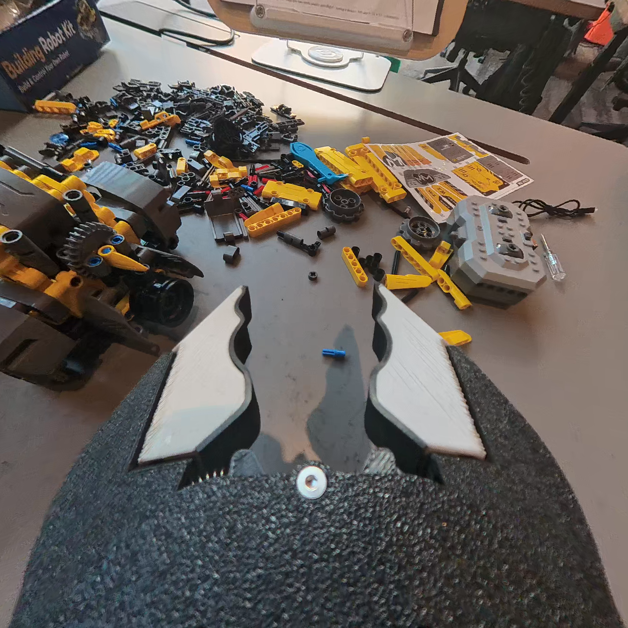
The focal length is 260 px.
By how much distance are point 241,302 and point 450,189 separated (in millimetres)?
295

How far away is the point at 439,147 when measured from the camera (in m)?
0.352

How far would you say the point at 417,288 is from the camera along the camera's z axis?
0.220m

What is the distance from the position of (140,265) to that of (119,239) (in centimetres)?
2.0

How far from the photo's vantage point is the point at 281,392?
16.9cm

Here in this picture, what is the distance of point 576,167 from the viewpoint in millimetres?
364

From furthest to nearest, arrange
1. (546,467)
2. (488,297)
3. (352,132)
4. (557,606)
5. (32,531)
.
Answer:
(352,132) → (488,297) → (32,531) → (546,467) → (557,606)

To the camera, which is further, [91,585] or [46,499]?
[46,499]

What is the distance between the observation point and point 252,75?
410 millimetres

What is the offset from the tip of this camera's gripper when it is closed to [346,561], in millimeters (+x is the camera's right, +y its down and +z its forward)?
(6, 53, -111)

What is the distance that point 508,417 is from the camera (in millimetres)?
69

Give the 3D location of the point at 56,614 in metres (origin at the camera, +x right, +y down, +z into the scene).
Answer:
(-0.039, 0.045, 0.039)

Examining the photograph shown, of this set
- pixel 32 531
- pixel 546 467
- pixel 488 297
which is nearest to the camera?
pixel 546 467

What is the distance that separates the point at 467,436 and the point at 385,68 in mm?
634

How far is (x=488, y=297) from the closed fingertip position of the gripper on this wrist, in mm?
155

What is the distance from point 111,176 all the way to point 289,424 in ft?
0.625

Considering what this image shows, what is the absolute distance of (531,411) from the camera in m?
0.178

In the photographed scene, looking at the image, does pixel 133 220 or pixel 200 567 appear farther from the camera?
pixel 133 220

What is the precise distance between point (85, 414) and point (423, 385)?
0.599 ft

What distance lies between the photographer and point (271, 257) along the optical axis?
226 mm

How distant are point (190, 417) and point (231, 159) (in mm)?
303

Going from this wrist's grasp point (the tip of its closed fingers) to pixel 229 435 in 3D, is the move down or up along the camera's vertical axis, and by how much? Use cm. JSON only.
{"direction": "down", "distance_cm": 4.4}

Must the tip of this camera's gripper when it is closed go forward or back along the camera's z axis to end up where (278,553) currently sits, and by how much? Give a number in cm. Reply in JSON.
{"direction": "back", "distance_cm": 11.0}

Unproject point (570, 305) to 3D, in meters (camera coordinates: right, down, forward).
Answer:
(0.227, -0.008, 0.233)

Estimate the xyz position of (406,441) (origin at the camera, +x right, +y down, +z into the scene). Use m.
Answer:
(0.023, 0.031, 0.065)

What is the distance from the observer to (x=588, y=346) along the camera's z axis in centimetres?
21.1

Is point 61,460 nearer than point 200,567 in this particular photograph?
No
